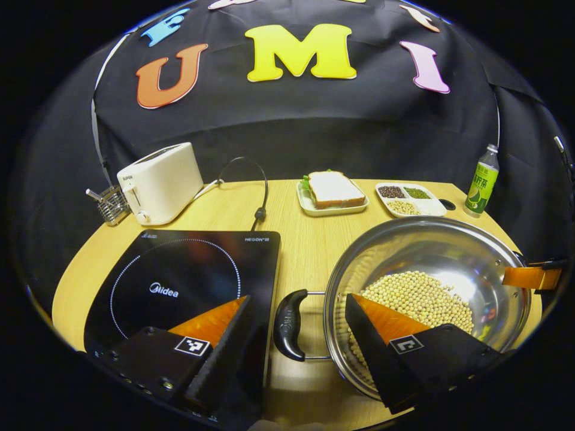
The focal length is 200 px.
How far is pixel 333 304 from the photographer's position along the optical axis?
0.444 feet

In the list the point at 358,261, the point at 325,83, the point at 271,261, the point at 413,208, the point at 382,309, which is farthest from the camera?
the point at 325,83

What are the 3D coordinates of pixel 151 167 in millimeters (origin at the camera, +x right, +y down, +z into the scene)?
(-274, -109, 301)

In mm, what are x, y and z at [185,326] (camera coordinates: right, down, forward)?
(-64, 76, 86)

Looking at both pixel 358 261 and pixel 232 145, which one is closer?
pixel 358 261

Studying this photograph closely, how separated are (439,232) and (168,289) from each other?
0.353 m

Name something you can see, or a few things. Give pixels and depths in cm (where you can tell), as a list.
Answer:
- wire rack (112,206)
- black induction cooktop (184,281): 19.1 cm
- plate (334,212): 35.9 cm
- green bottle (482,182)
- steel pot (459,251): 18.5 cm
- white toaster (160,182): 33.2 cm

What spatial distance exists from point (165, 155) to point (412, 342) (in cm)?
48.8

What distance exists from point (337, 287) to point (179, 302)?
0.549ft

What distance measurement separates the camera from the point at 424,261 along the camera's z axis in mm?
209

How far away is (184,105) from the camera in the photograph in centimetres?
46.1

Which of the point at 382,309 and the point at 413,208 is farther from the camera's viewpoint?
the point at 413,208

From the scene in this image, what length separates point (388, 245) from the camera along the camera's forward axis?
20.7 cm

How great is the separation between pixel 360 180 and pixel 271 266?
0.395m

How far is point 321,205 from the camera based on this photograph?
0.358 meters

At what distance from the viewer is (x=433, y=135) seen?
18.41 inches

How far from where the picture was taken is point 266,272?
0.207m

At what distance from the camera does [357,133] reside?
20.41 inches
